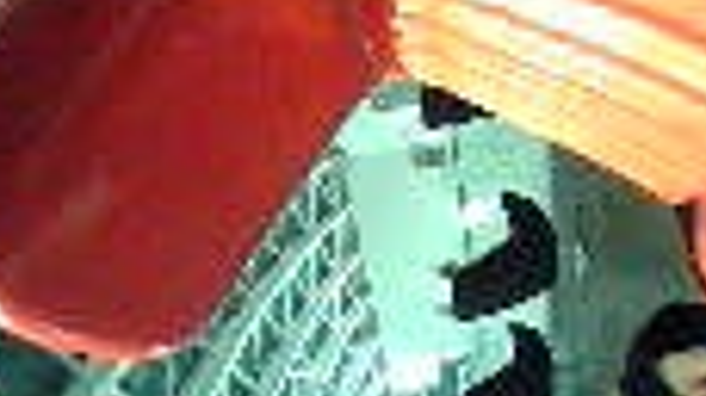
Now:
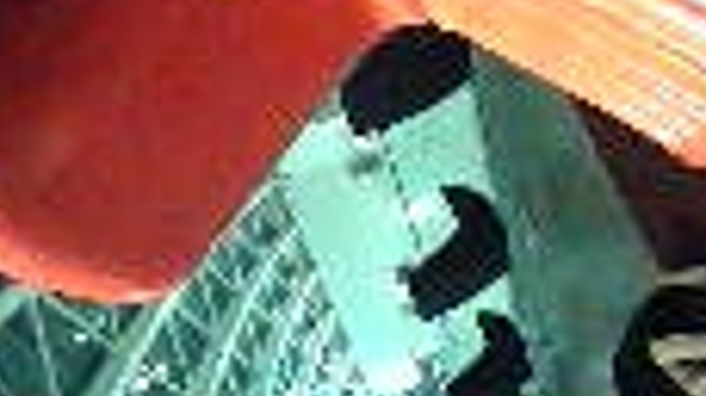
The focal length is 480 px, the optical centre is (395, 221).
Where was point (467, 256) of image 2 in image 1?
[513, 266]
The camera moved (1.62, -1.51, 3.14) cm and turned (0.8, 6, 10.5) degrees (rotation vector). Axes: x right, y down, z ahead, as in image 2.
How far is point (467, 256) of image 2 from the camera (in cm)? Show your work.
In image 1: (513, 266)
Lens distortion: small
Without the rotation = (513, 266) rotated by (-0.8, -6, -10.5) degrees = (468, 254)
Shift in y = 254 - 256 = -2 px, too small to triangulate
Depth ~ 328.4 cm
